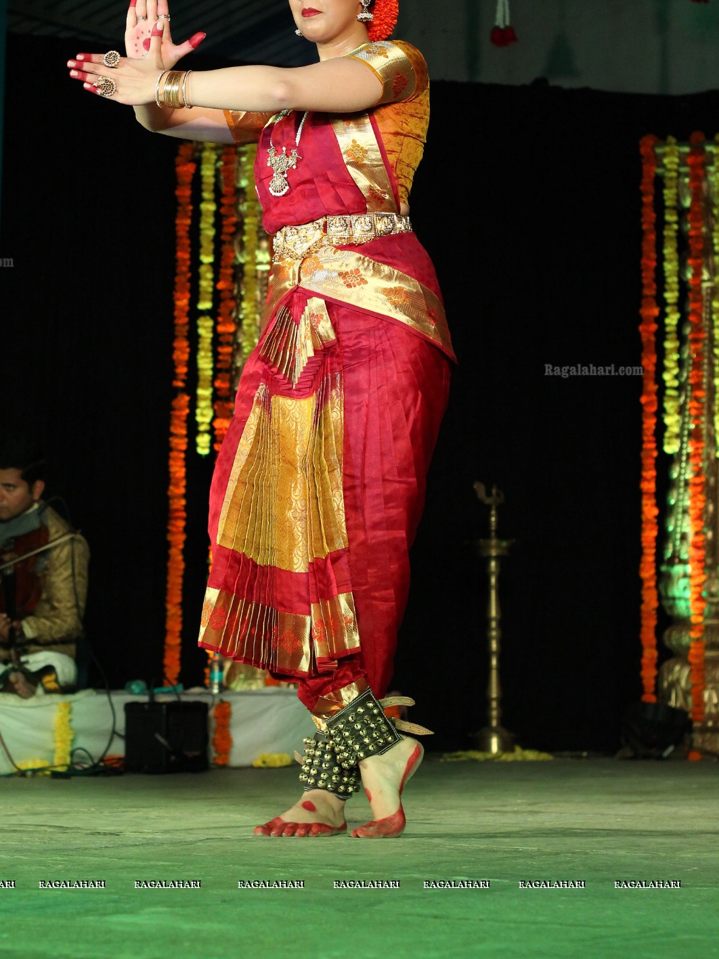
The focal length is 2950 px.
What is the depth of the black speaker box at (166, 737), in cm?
869.8
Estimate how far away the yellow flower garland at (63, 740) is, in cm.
880.0
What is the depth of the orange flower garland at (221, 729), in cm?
945.7
